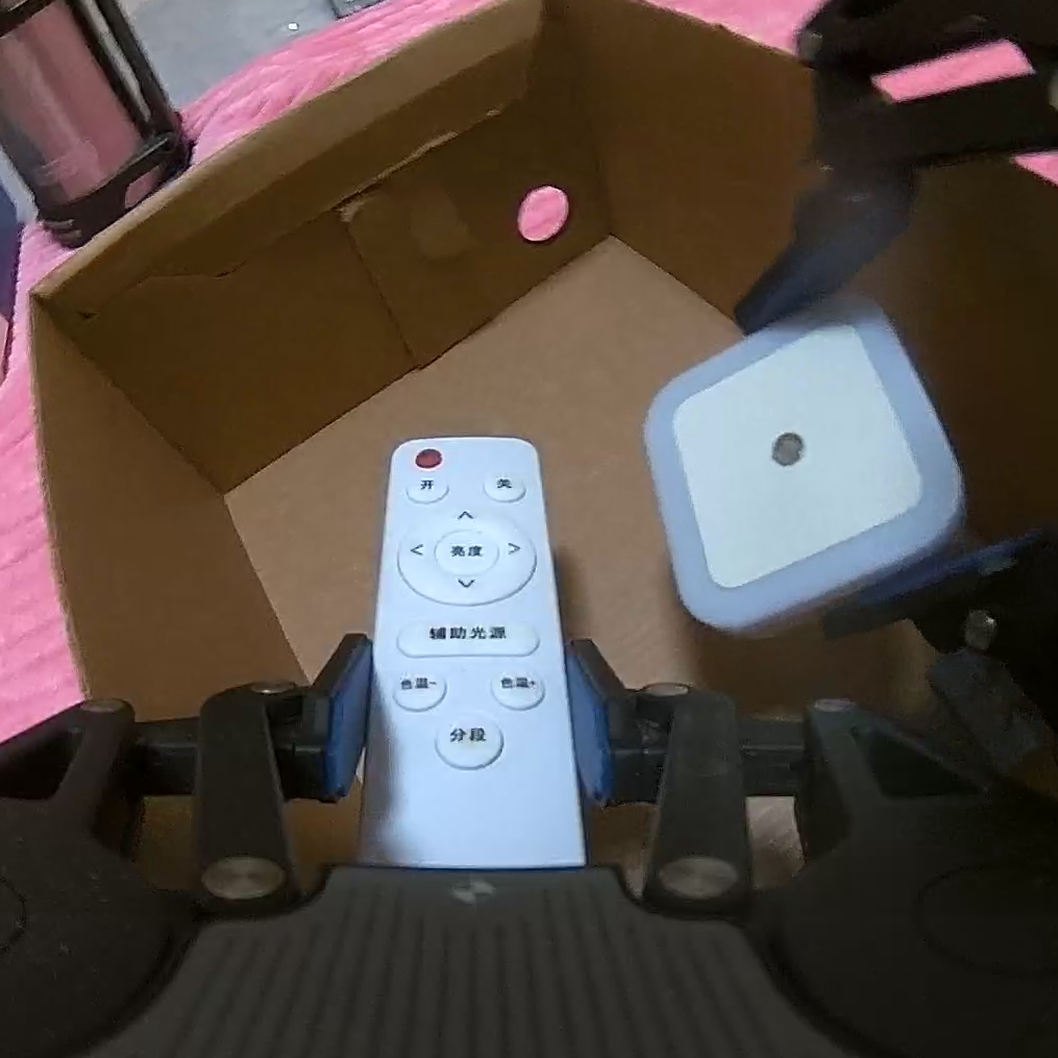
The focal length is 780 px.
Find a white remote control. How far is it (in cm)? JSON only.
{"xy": [471, 781], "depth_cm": 13.4}
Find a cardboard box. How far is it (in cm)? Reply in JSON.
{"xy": [338, 292], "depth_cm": 27.8}
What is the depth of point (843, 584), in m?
0.143
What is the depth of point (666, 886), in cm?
6.0
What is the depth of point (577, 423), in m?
0.286
